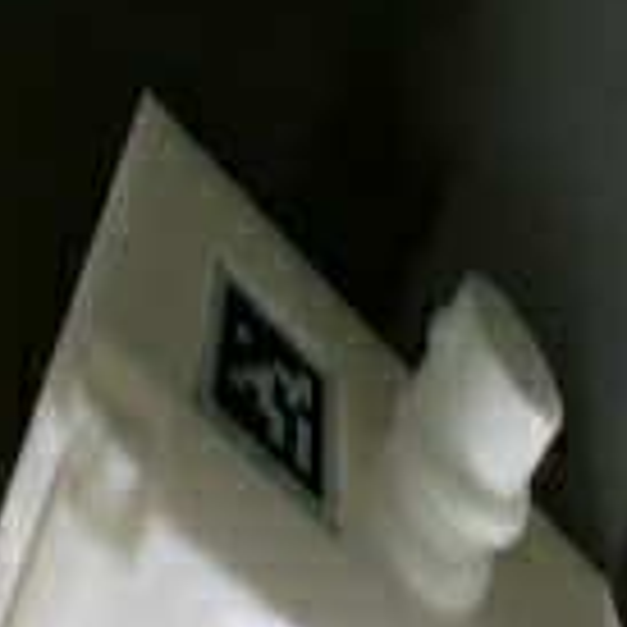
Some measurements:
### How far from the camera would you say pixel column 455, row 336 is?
Roughly 11.3 centimeters.

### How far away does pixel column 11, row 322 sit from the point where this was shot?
Roughly 15.0 centimeters.

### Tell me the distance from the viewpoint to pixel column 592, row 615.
Roughly 15.3 centimeters.

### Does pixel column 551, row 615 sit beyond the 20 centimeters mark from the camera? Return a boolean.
False

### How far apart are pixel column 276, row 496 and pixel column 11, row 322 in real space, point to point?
Roughly 7.3 centimeters.

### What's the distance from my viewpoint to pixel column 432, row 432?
Roughly 11.4 centimeters.

